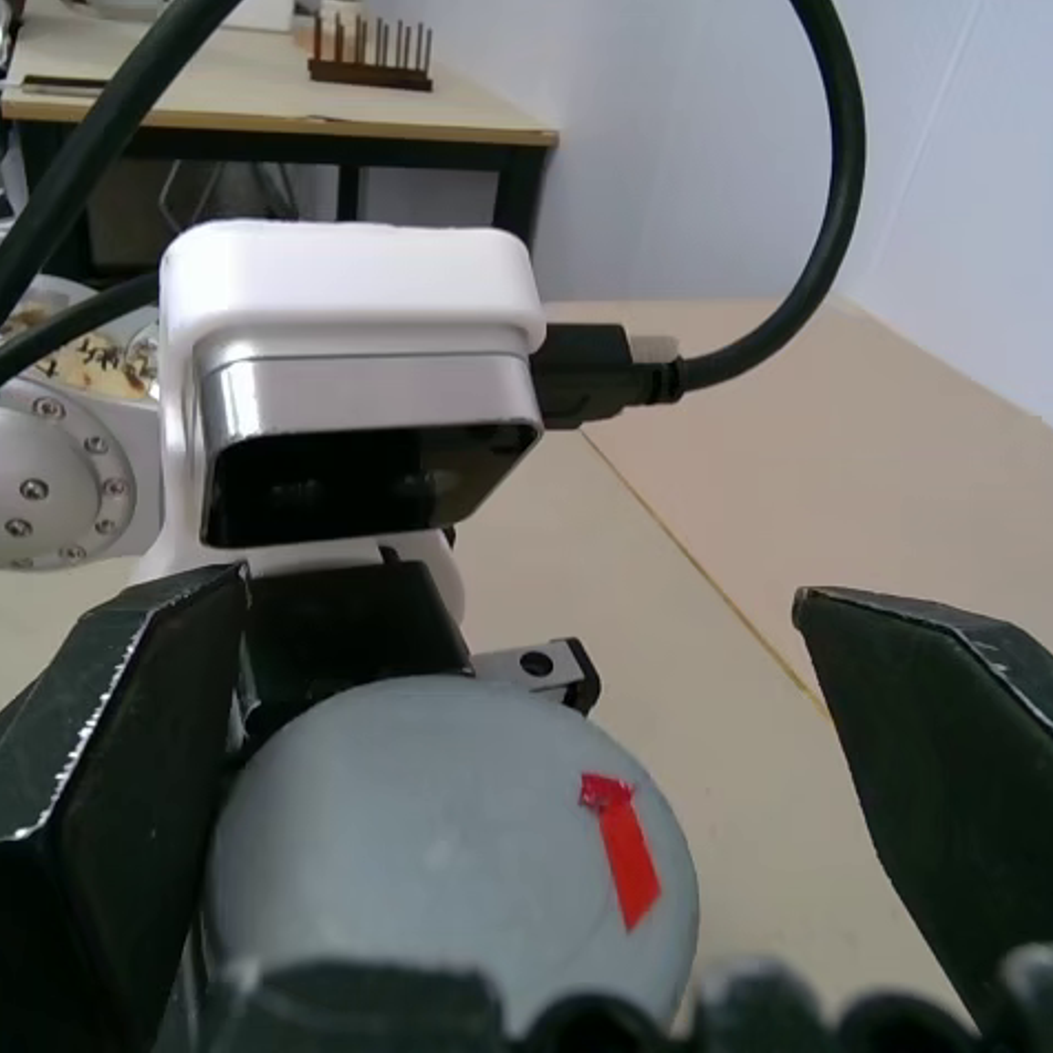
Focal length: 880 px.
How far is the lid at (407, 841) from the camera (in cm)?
9.1
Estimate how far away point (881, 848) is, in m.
0.086
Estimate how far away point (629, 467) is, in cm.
54.2
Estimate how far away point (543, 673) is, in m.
0.158
